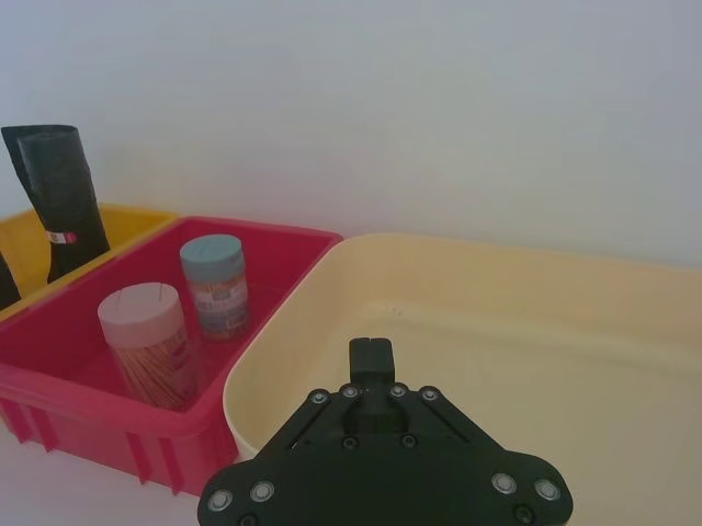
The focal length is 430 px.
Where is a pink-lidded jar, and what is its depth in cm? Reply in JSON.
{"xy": [143, 320], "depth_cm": 26.2}
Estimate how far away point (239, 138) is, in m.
0.444
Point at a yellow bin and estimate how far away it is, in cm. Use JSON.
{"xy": [127, 224], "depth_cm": 46.3}
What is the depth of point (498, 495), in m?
0.096
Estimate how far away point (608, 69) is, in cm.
30.4
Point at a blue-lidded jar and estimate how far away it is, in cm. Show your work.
Position in the image: (213, 263)
Opposite edges: (207, 236), (228, 338)
Span in pixels = √((228 − 207)² + (338 − 236)²) = 104 px
True span ≈ 8.8 cm
Distance = focal length × true span ÷ span in pixels = 430 × 8.8 ÷ 104 = 36.4 cm
